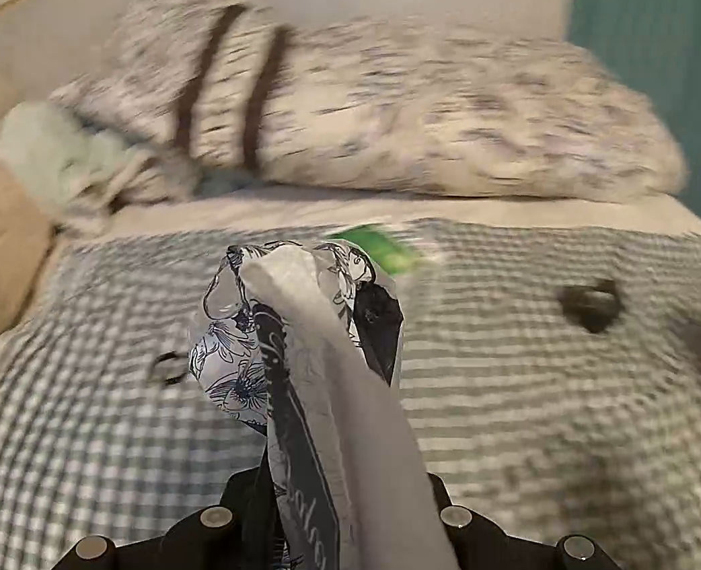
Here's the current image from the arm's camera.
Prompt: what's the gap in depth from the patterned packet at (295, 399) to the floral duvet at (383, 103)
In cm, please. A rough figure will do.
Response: Looks like 46 centimetres.

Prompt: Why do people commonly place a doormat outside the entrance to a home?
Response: It allows people to wipe dirt and moisture from their shoes before entering.

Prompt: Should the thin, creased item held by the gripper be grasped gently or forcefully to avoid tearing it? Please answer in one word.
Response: Gently

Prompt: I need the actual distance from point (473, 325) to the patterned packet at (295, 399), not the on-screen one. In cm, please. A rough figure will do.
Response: Looks like 35 centimetres.

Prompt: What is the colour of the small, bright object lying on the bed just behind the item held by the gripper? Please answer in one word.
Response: Green

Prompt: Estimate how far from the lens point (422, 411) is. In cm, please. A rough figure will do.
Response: Estimated at 32 centimetres.

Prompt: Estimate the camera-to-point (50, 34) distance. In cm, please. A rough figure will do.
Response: I'd say 97 centimetres.

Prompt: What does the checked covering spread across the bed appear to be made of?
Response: It appears to be made of woven fabric.

